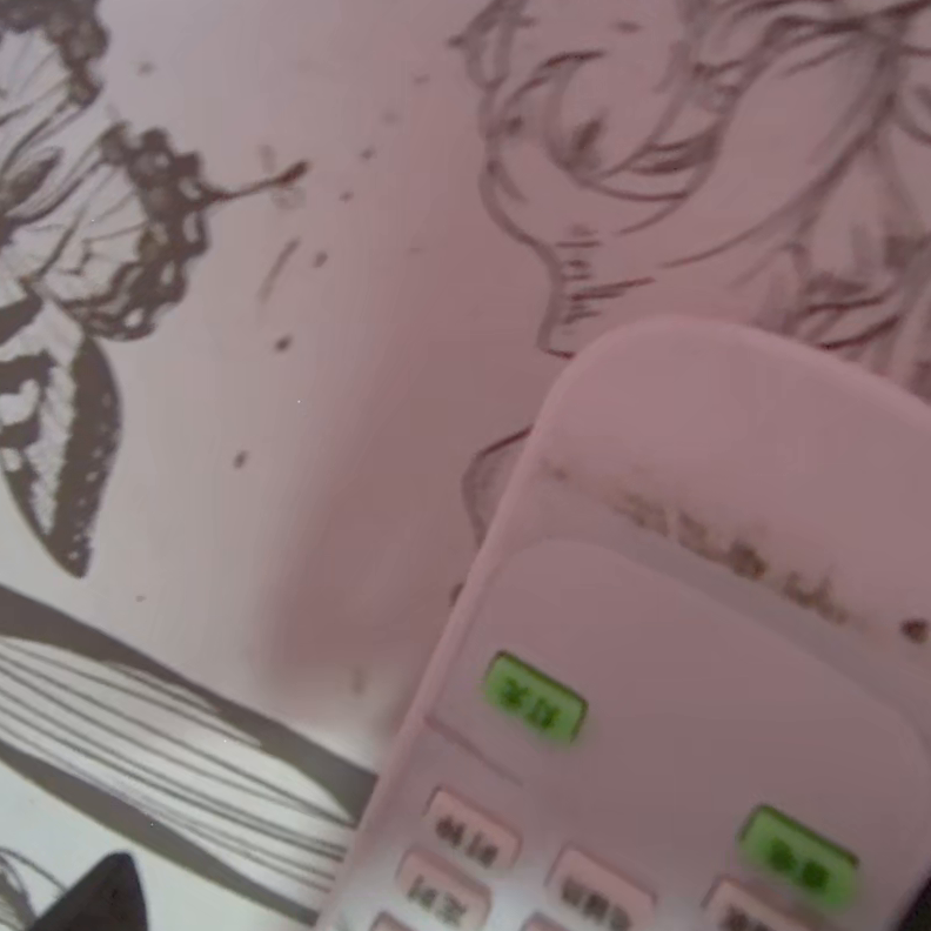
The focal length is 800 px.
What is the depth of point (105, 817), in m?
0.124
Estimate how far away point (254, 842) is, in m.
0.118
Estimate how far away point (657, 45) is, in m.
0.096
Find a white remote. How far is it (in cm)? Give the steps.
Position in the image: (738, 667)
Edge pixels: (411, 710), (894, 923)
Size in pixels = sqrt((894 - 411)^2 + (923 - 710)^2) = 528 px
True size: about 5.5 cm
Distance = focal length * true size / size in pixels = 800 * 5.5 / 528 = 8.3 cm
